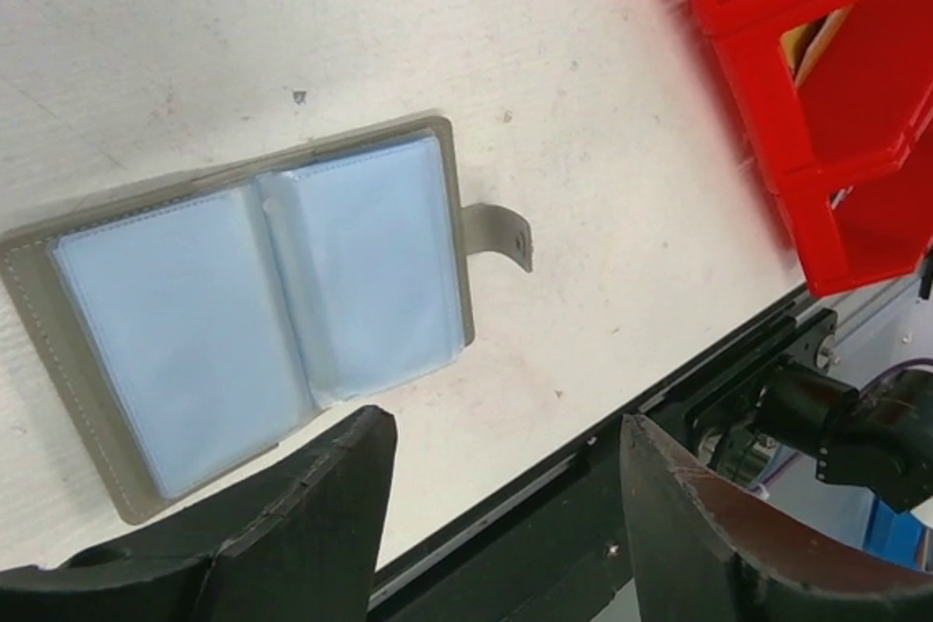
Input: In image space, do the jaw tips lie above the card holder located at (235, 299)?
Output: no
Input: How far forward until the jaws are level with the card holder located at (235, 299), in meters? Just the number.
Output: 0.081
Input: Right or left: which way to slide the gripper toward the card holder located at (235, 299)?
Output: left
